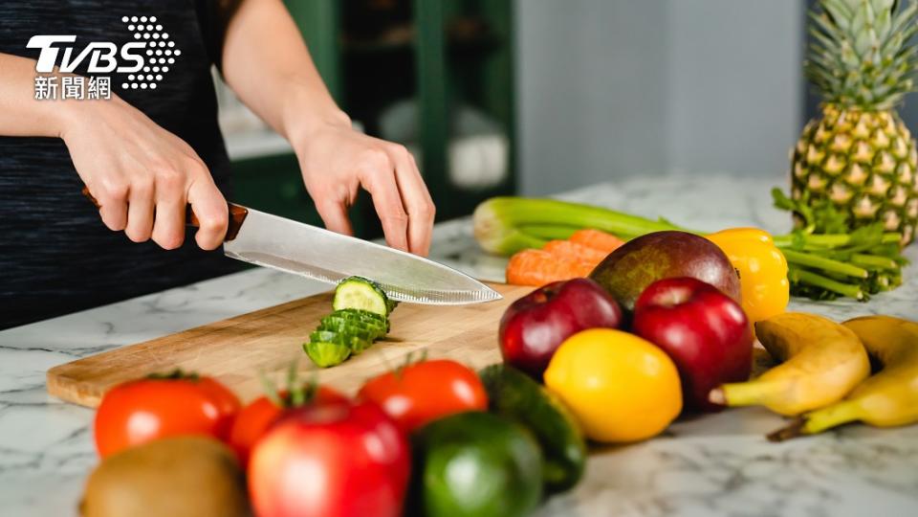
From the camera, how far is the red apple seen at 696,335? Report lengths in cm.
87.6 cm
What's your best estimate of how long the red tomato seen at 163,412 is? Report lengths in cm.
7.8 cm
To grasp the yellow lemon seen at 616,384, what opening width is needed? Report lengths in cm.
6.3 cm
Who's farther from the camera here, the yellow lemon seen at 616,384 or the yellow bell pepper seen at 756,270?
the yellow bell pepper
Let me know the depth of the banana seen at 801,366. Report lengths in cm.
88.6 cm
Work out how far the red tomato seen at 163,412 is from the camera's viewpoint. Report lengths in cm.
80.0 cm
